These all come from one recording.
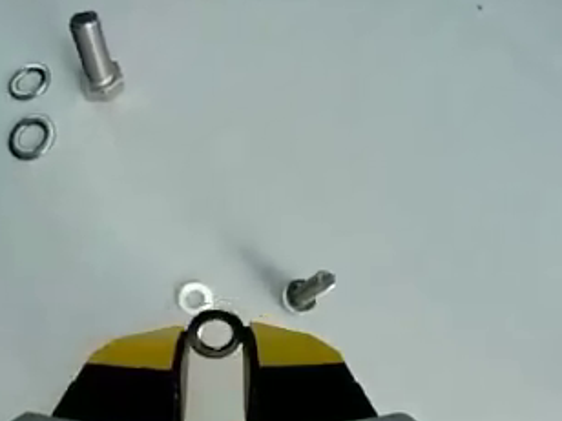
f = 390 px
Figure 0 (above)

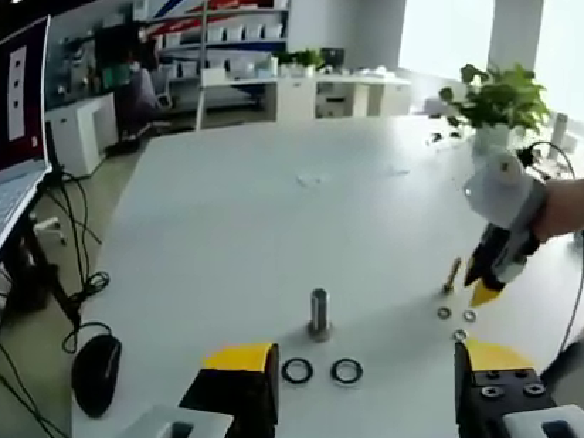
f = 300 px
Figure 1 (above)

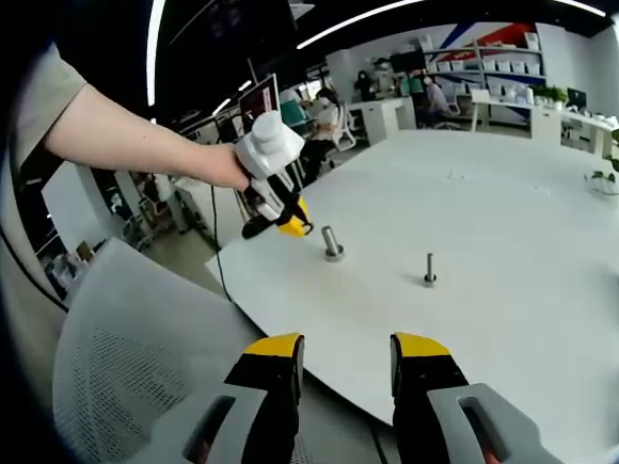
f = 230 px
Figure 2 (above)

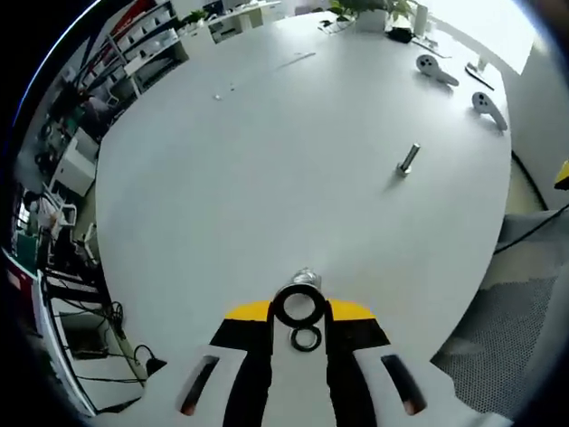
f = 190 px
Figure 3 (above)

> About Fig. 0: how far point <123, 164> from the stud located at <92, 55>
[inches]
2.9 inches
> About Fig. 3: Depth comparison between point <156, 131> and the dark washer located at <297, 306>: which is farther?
point <156, 131>
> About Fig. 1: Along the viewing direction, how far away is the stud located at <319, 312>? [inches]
12.5 inches
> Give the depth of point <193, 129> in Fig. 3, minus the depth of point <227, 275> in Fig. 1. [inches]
-4.0 inches
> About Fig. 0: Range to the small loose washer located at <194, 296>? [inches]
8.2 inches
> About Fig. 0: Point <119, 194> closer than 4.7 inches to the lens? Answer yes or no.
no
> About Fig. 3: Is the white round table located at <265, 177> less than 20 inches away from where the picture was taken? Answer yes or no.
yes
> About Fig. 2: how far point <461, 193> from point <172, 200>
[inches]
137.9 inches
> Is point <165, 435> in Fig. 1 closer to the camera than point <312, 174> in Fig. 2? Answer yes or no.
yes
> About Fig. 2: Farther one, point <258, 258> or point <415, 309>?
point <258, 258>
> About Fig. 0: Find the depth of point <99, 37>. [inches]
7.7 inches
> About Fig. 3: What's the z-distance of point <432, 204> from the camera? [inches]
7.8 inches
